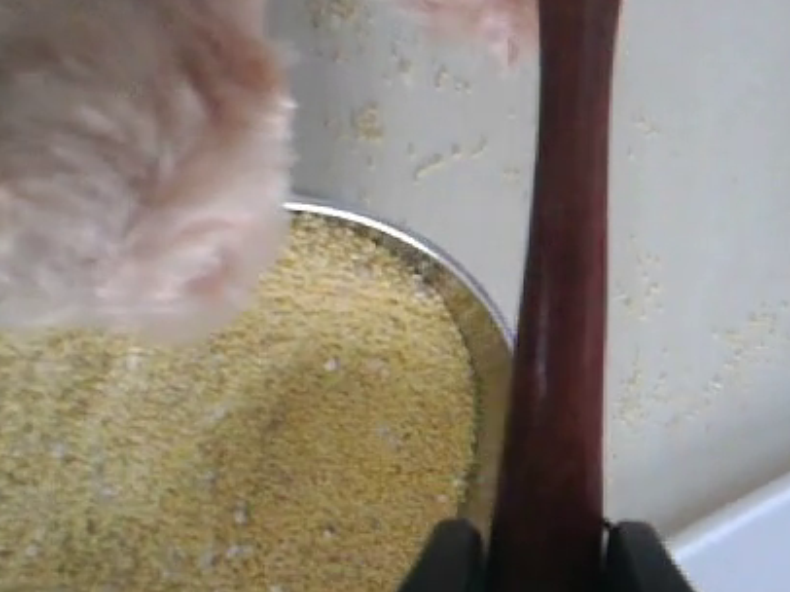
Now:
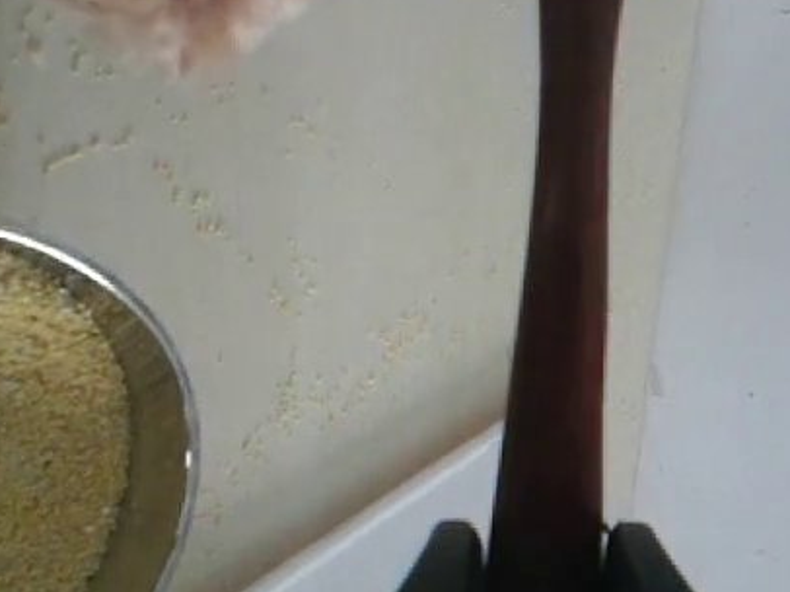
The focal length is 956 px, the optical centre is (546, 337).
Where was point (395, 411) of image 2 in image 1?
[744, 417]
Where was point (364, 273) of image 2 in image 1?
[709, 273]
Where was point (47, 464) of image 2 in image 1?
[407, 436]
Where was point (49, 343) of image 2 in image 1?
[407, 325]
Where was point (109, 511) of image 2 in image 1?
[459, 483]
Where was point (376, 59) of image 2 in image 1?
[719, 54]
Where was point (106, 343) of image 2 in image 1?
[454, 326]
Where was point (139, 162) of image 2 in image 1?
[493, 168]
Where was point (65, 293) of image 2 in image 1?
[418, 278]
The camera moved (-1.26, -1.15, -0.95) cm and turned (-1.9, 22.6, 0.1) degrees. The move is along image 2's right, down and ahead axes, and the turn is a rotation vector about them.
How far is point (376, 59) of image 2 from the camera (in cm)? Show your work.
In image 1: (719, 54)
Lens distortion: small
With the camera's turn undone = (719, 54) rotated by (1.9, -22.6, -0.1) degrees = (336, 17)
Disparity in y = 17 - 59 = -42 px
Pixels from centre = 17 - 337 = -320 px
Depth = (focal length · move down - pixels from centre · move ahead) / disparity = (956 · (-1.15) - (-320) · (-0.95)) / (-42) = (-1099.4 - 304) / (-42) = -1403.4 / (-42) = 33.4 cm
